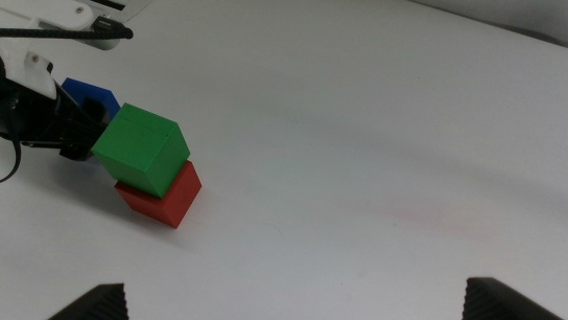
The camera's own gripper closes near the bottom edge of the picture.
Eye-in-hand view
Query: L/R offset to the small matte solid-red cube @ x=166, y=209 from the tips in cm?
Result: left 10.8
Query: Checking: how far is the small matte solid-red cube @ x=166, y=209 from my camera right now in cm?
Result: 42.1
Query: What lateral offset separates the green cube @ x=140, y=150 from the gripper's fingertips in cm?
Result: left 12.0
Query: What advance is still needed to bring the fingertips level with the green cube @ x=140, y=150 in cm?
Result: 26.7
